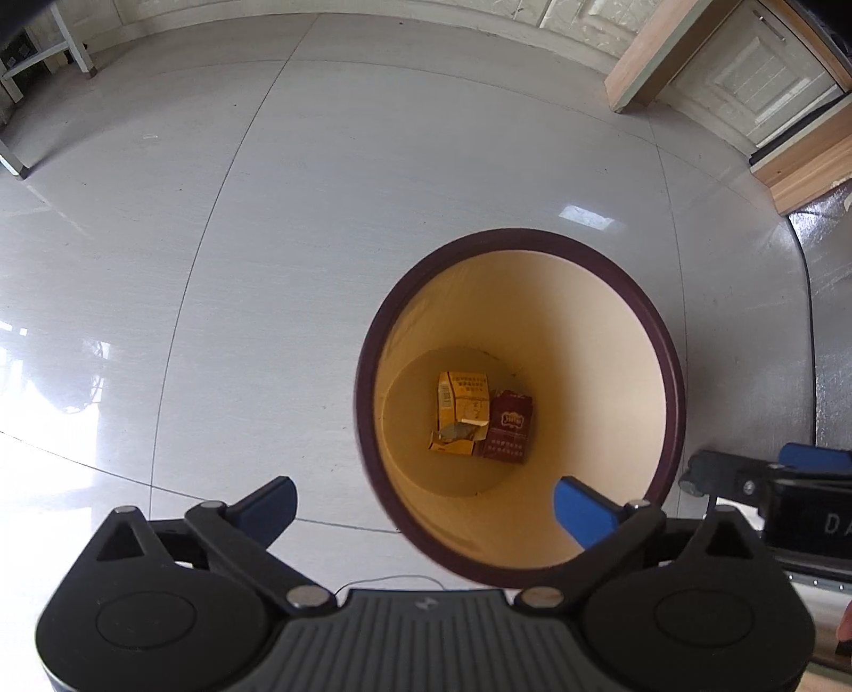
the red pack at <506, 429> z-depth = 466 millimeters
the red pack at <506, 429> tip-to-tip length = 85 millimeters
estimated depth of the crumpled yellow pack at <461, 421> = 455 millimeters
